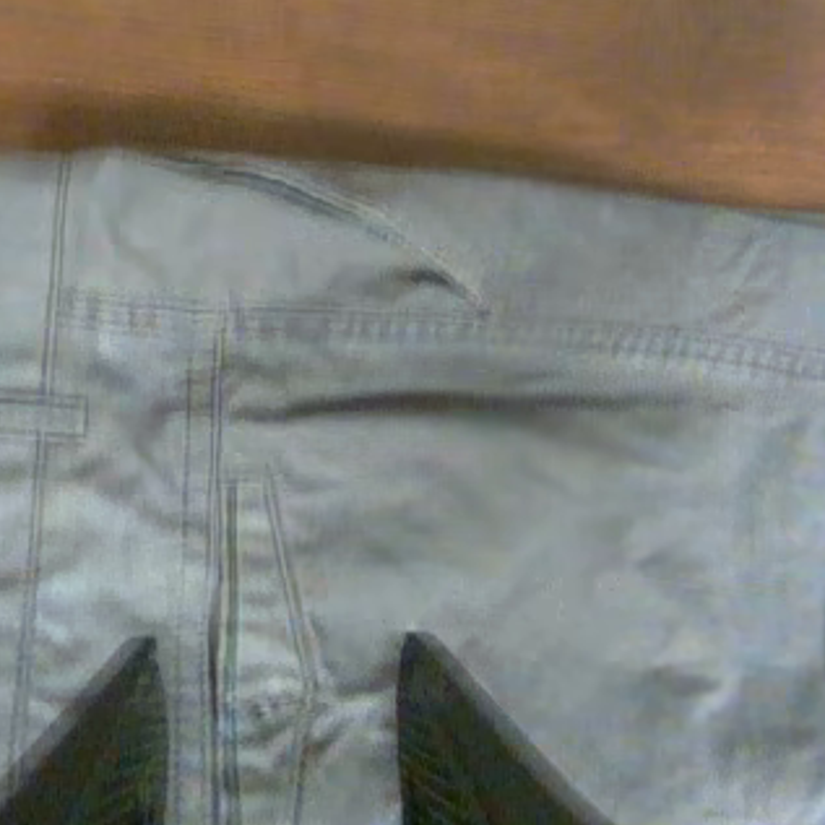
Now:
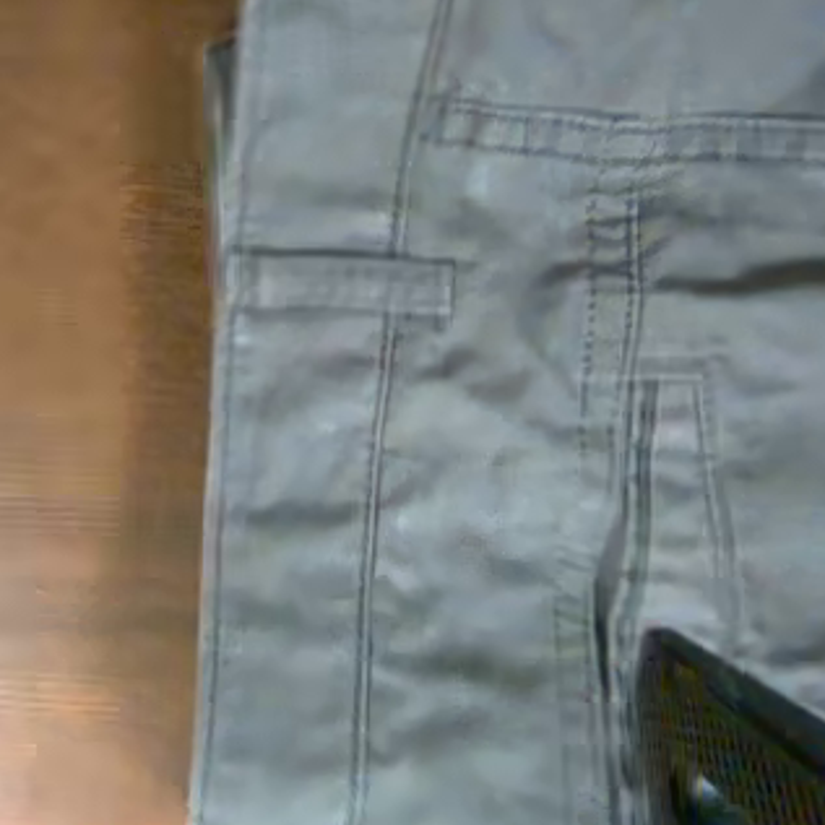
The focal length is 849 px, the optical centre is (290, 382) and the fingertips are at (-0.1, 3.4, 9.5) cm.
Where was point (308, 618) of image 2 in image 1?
out of view
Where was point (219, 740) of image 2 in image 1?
out of view
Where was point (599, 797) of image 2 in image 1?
[204, 803]
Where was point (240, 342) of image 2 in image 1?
out of view
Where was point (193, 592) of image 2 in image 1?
out of view
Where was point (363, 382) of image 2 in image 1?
[23, 481]
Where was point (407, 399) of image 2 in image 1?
[56, 493]
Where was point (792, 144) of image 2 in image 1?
[320, 323]
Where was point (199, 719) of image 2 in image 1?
out of view
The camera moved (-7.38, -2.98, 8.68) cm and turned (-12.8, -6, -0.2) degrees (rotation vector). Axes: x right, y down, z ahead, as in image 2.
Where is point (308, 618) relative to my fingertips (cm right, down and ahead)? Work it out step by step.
Match in image 1: out of view, so can't triangulate
Depth by eye ≈ 20.1 cm
Right of the camera = (x - centre x) · depth / focal length = (308 - 290) · 20.1 / 849 = 0.4 cm
Down from the camera = (y - centre y) · depth / focal length = (618 - 382) · 20.1 / 849 = 5.6 cm
Offset = (right, down, depth) - fingertips = (0.4, 5.6, 20.1) - (-0.1, 3.4, 9.5) = (0.5, 2.2, 10.6) cm
Would the fingertips close on that exact spot? no
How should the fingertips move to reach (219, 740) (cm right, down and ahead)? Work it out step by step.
Match in image 1: out of view, so can't triangulate
Depth by eye ≈ 20.1 cm
Right of the camera = (x - centre x) · depth / focal length = (219 - 290) · 20.1 / 849 = -1.7 cm
Down from the camera = (y - centre y) · depth / focal length = (740 - 382) · 20.1 / 849 = 8.5 cm
Offset = (right, down, depth) - fingertips = (-1.7, 8.5, 20.1) - (-0.1, 3.4, 9.5) = (-1.6, 5.1, 10.6) cm
Would the fingertips close on that exact spot? no
